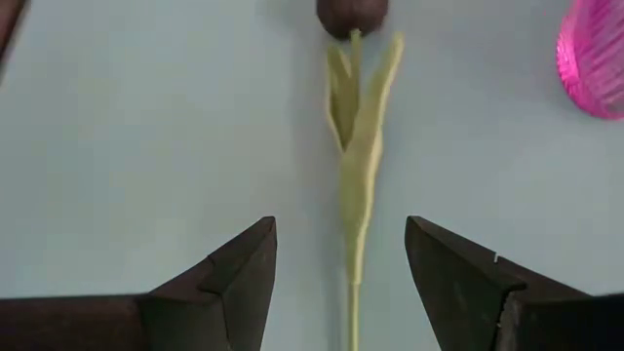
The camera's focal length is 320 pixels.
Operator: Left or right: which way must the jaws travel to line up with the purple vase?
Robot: Right.
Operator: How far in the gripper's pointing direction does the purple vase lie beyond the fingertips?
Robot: 3.9cm.
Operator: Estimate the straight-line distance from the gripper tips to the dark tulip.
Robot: 10.7cm.
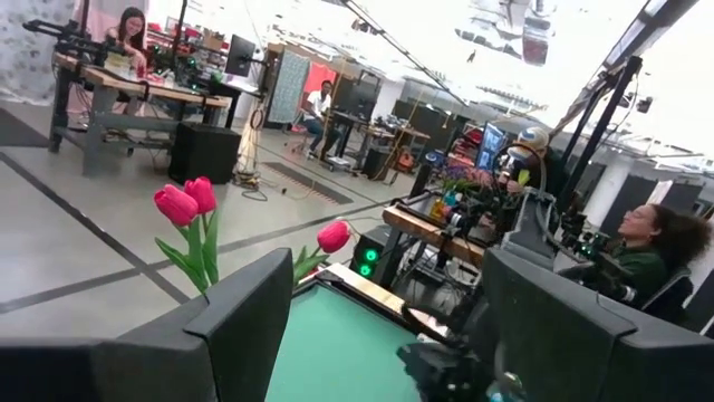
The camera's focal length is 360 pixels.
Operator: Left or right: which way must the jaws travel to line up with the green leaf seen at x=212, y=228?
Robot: Left.
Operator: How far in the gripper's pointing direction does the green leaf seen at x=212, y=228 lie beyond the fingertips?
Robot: 33.2cm.
